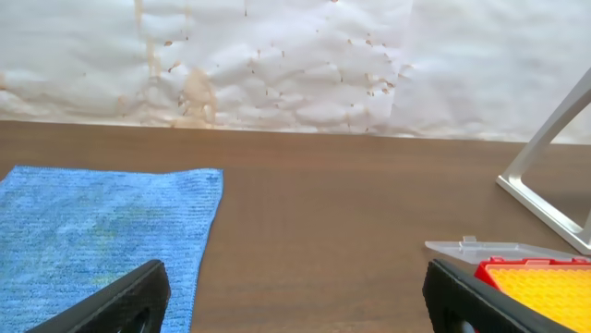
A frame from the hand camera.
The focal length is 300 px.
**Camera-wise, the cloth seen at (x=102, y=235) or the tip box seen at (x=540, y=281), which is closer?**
the tip box

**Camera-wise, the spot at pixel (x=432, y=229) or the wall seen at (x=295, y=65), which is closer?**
the spot at pixel (x=432, y=229)

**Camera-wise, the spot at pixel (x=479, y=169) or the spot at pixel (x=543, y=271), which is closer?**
the spot at pixel (x=543, y=271)

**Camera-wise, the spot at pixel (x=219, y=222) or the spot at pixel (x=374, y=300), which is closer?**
the spot at pixel (x=374, y=300)

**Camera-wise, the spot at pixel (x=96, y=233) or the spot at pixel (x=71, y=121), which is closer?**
the spot at pixel (x=96, y=233)

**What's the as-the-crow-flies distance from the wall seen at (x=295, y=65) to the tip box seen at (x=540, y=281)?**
That's roughly 47.2 cm.

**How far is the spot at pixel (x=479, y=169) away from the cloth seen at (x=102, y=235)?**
Around 59.7 cm, point to point.

